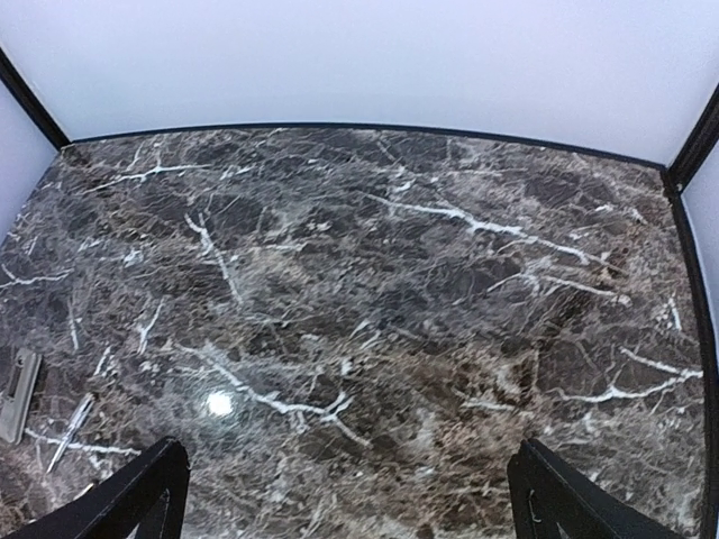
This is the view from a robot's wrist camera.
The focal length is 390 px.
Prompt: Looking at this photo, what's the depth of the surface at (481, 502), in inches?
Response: around 10.8 in

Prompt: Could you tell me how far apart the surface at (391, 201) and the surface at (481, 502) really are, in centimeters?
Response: around 33.0 cm

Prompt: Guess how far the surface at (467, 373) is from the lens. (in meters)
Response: around 0.334 m

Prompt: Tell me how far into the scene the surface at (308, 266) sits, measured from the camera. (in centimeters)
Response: around 41.2 cm

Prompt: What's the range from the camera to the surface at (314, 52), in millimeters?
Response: around 448 mm

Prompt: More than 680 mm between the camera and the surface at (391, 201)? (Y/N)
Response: N

